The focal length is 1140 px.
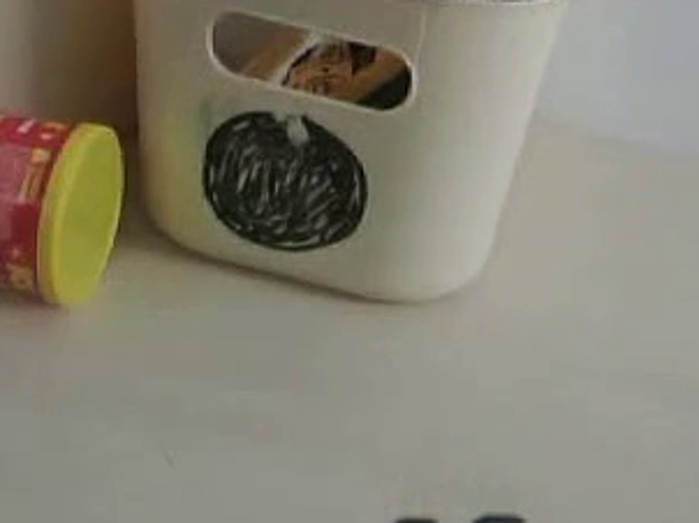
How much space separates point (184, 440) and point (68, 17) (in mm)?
192

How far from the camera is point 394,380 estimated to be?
445 mm

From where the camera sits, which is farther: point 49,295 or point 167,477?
point 49,295

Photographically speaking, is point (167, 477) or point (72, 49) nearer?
point (167, 477)

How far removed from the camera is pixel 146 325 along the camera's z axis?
0.457 metres

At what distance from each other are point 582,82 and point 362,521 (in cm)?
37.0

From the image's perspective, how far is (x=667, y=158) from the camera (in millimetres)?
661

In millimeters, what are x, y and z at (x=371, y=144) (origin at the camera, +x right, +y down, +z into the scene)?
(9, -45, 444)

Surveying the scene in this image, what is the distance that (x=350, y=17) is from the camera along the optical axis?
0.413 metres

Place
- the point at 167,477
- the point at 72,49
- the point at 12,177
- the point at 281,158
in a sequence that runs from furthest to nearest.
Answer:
the point at 72,49 → the point at 281,158 → the point at 12,177 → the point at 167,477

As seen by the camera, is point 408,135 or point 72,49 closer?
point 408,135

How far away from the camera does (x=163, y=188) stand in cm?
49.0

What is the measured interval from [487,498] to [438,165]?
5.22 inches

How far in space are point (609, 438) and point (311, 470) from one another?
11.8 centimetres

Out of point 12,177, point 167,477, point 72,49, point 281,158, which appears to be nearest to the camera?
point 167,477

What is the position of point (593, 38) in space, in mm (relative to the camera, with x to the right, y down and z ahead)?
(140, -129, 649)

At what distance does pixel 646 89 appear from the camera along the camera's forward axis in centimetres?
65.6

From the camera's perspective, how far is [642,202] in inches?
23.88

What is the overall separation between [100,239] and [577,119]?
0.325 m

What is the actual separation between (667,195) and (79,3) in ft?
1.055

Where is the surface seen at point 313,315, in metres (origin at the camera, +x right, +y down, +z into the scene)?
(-0.015, 0.023, 0.476)

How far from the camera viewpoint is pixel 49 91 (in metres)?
0.501

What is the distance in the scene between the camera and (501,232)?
1.828ft
